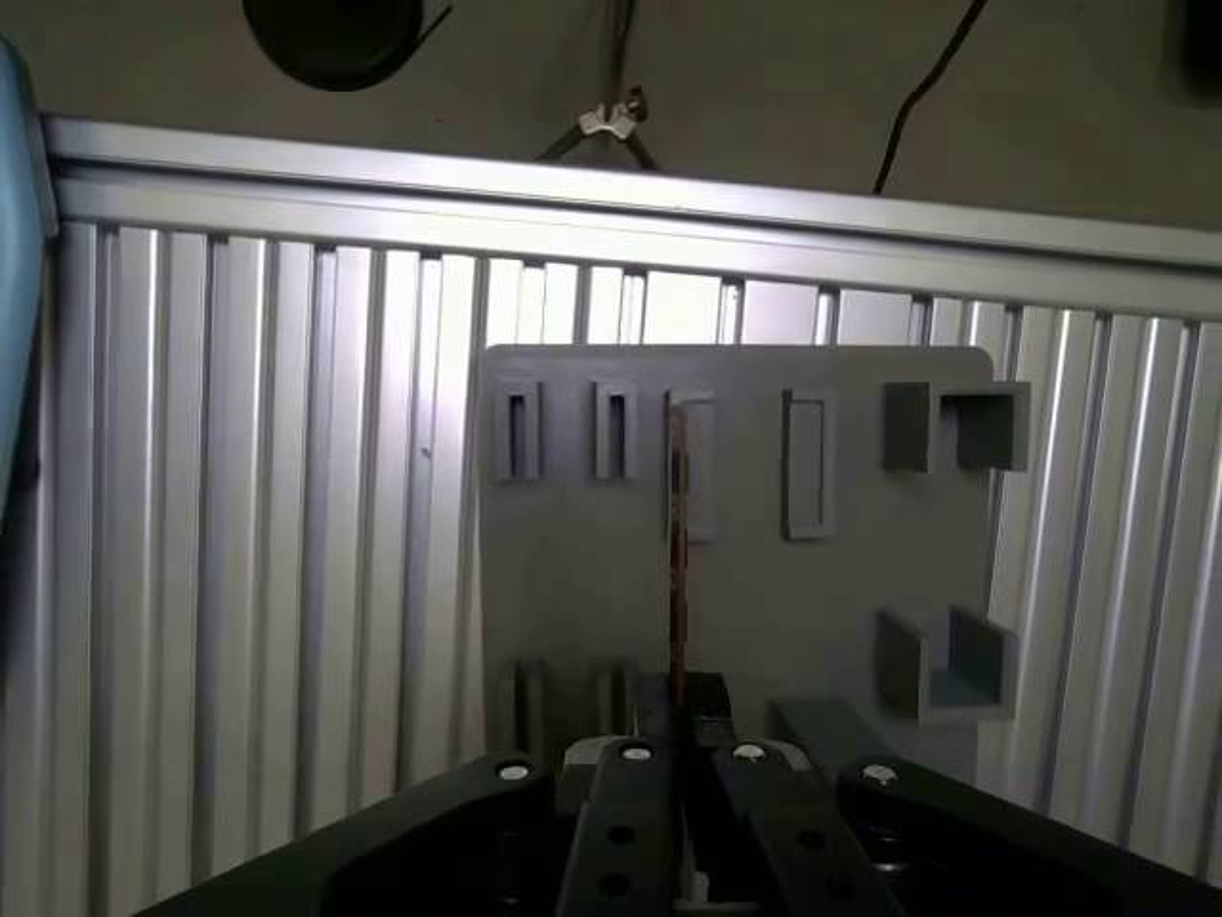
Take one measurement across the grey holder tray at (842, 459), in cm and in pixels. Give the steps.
Real size ≈ 20.6 cm
Edge pixels: (482, 546), (986, 563)
Apparent size = √((986 − 482)² + (563 − 546)²) = 504 px
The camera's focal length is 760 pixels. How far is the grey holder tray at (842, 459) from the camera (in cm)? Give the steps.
Distance = focal length × real size ÷ apparent size = 760 × 20.6 ÷ 504 = 31.1 cm
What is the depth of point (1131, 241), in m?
0.311
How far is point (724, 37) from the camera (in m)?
1.078
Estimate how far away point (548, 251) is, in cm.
29.2
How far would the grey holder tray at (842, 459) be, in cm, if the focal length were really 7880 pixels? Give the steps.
Distance = focal length × real size ÷ apparent size = 7880 × 20.6 ÷ 504 = 322.1 cm
